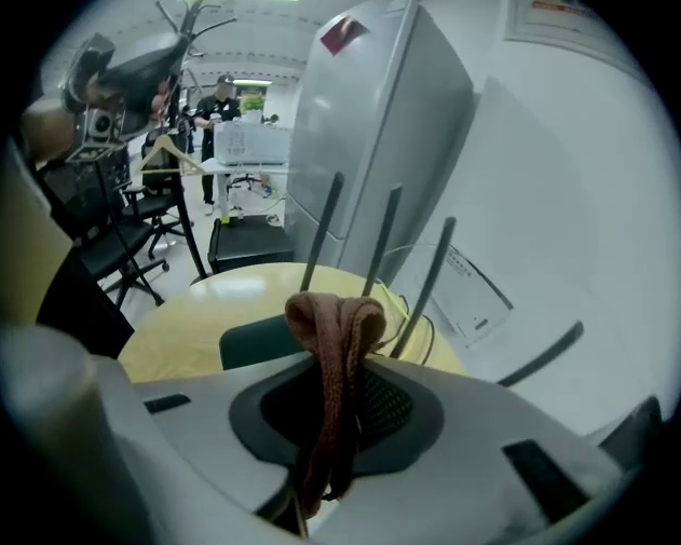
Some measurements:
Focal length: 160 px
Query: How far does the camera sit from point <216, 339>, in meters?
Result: 0.181 m.
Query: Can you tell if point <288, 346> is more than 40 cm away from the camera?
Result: No.
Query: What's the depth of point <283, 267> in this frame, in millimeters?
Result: 318 mm.
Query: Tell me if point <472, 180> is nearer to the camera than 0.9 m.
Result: Yes.
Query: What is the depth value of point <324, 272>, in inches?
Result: 13.4 in.
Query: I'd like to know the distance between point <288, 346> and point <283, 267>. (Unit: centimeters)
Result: 18.9 cm.
